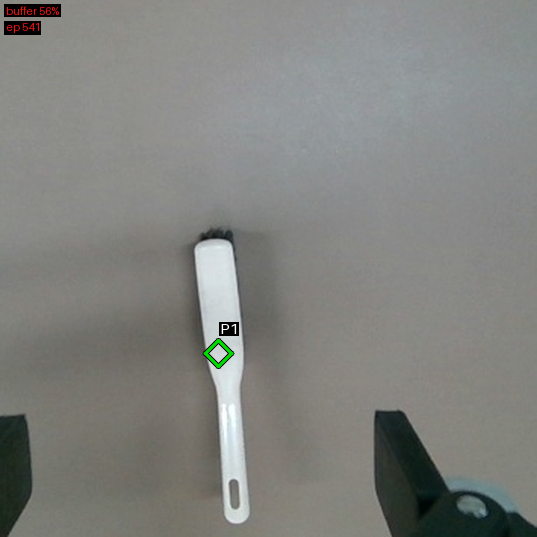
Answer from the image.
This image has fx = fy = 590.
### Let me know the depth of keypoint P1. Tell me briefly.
Its depth is about 595mm.

